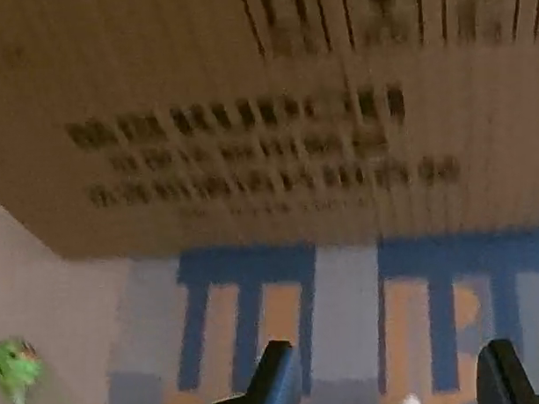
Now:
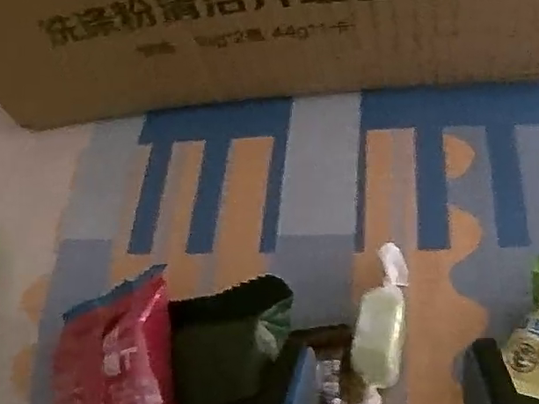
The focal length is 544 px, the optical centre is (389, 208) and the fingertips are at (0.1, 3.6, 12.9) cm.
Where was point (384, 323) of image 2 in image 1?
out of view
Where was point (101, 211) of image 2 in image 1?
[148, 348]
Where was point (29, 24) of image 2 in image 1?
[68, 187]
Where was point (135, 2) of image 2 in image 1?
[172, 182]
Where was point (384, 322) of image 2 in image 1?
out of view
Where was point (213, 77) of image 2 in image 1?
[242, 229]
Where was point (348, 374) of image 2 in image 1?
out of view
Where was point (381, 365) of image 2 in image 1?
out of view
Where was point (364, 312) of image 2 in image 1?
out of view
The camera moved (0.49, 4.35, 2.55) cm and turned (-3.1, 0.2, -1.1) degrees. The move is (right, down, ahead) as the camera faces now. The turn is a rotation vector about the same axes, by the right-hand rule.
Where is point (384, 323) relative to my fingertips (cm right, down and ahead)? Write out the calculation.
Match in image 1: out of view, so can't triangulate
Estimated depth ≈ 13.6 cm
Right of the camera = (x − centre x) × depth / focal length = (384 − 389) × 13.6 / 544 = -0.1 cm
Down from the camera = (y − centre y) × depth / focal length = (323 − 208) × 13.6 / 544 = 2.9 cm
Offset = (right, down, depth) − fingertips = (-0.1, 2.9, 13.6) − (0.1, 3.6, 12.9) = (-0.2, -0.7, 0.7) cm
If I closed now, would that point be between the fingertips? maybe
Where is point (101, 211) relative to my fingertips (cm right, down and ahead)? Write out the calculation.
Match in image 1: (148, 348)
Lens distortion: too large to triangulate
Estimated depth ≈ 18.1 cm
Right of the camera ≈ -10.6 cm
Down from the camera ≈ 0.1 cm
Offset = (right, down, depth) − fingertips = (-10.6, 0.1, 18.1) − (0.1, 3.6, 12.9) = (-10.7, -3.5, 5.2) cm
If I closed now, would that point be between the fingertips? no
